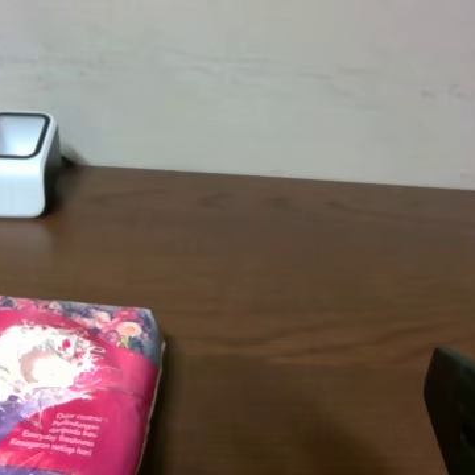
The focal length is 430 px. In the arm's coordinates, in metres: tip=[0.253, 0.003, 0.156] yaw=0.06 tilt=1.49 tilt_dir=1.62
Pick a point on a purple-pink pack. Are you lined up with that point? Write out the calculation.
Purple-pink pack: at (73, 354)
Where the gripper would land if it went straight down: below the image
Error right in the image ≈ -0.067 m
Error up in the image ≈ 0.103 m
Image right, in the arm's axes = (cos(yaw), sin(yaw)) = (cos(0.06), sin(0.06)) = (0.998, 0.060)
Image up, in the arm's axes = (-sin(yaw), cos(yaw)) = (-0.060, 0.998)
Move = error right × image right + error up × image up = -0.067 × (0.998, 0.060) + 0.103 × (-0.060, 0.998) = (-0.073, 0.099) m
Goal = tip + move = (0.253, 0.003) + (-0.073, 0.099) = (0.180, 0.102) m
Distance to move = √((-0.073)² + 0.099²) = 0.123 m
Lined up (within 0.02 m)? 0.123 ≥ 0.02, so no
